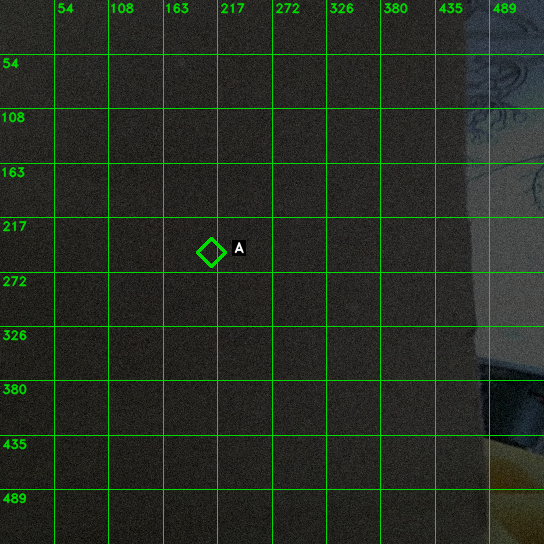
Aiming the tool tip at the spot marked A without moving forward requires 0 cm left and 5 cm up.
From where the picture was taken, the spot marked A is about 5 cm away.
